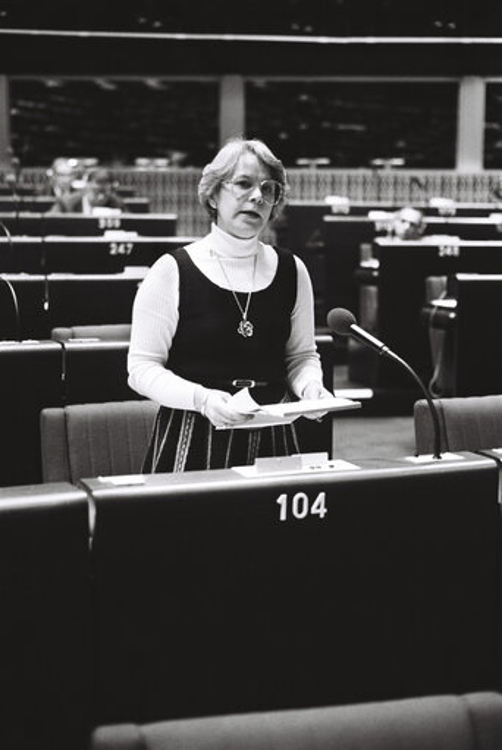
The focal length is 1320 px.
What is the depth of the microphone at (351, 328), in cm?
244.5
